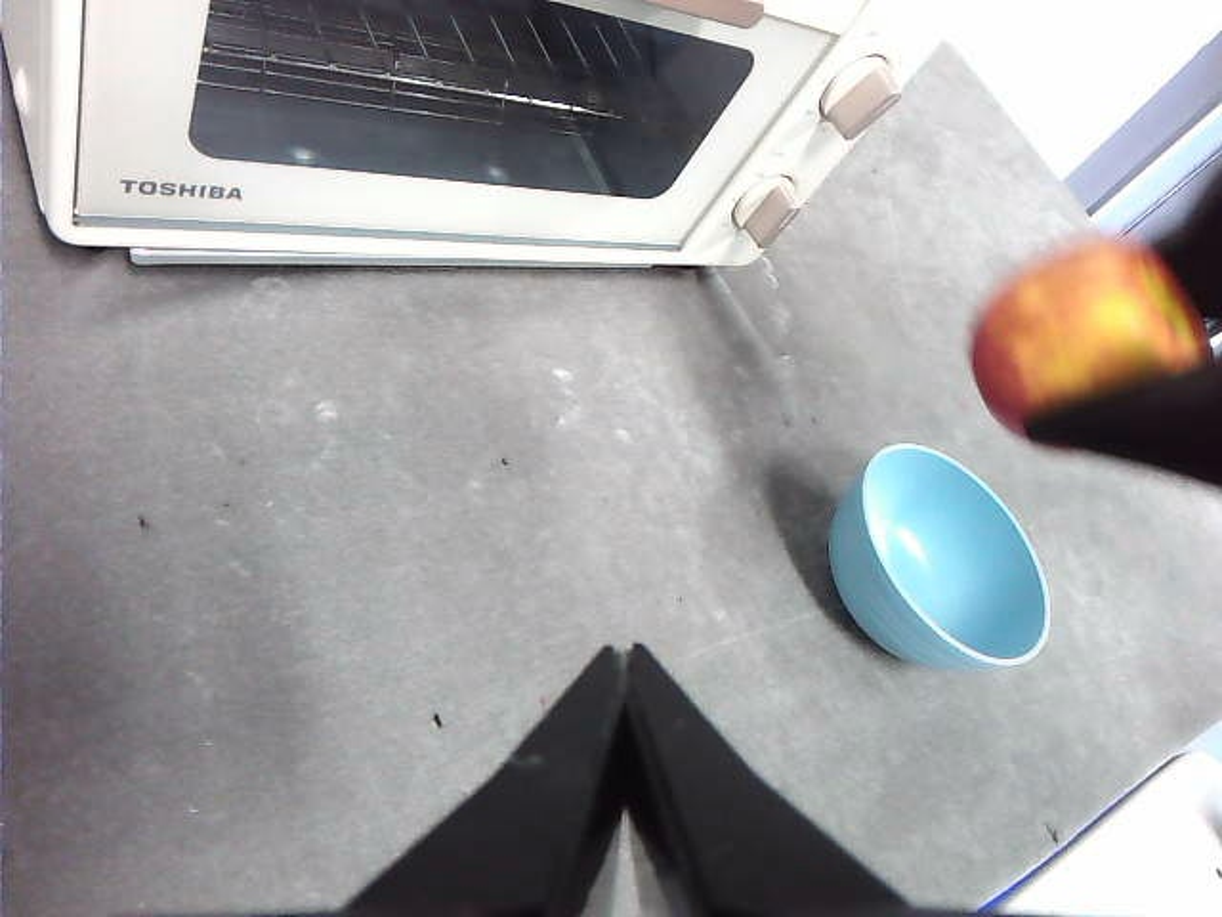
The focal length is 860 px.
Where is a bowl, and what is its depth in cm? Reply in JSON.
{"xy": [940, 558], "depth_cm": 48.9}
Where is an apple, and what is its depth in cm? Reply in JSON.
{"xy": [1093, 344], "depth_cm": 20.6}
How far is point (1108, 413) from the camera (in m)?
0.20
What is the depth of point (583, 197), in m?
0.42
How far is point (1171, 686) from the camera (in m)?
0.57
